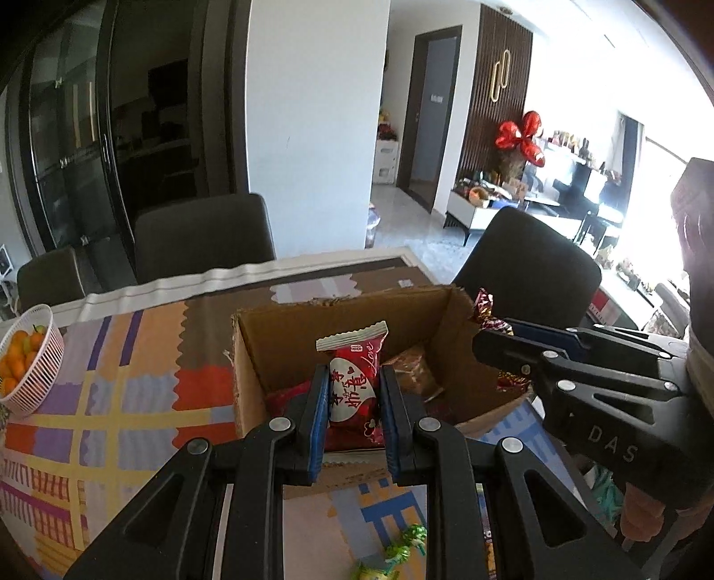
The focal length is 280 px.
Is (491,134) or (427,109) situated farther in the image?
(427,109)

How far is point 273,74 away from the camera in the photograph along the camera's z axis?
79.4cm

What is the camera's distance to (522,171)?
209.5 centimetres

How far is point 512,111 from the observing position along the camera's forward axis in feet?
5.795

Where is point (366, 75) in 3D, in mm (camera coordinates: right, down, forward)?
(58, -1009, 900)

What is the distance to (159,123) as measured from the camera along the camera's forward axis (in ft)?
6.827

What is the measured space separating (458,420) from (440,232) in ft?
7.834

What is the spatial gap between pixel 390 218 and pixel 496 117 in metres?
1.474

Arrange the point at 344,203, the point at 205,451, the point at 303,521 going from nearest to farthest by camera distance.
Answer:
the point at 205,451 → the point at 303,521 → the point at 344,203

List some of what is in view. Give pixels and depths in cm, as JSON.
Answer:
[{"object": "red packet", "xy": [355, 388], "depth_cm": 10.6}, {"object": "box", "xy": [285, 339], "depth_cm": 26.7}]

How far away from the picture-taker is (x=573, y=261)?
1.716 ft

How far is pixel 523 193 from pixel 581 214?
1.266m

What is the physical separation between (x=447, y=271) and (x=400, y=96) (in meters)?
2.480

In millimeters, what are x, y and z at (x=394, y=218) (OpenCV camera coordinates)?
(403, -835, 2578)

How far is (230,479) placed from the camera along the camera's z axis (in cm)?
6.2

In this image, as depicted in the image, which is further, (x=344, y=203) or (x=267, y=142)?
(x=344, y=203)

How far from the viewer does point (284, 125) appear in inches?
38.28

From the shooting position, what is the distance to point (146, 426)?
10.43 inches
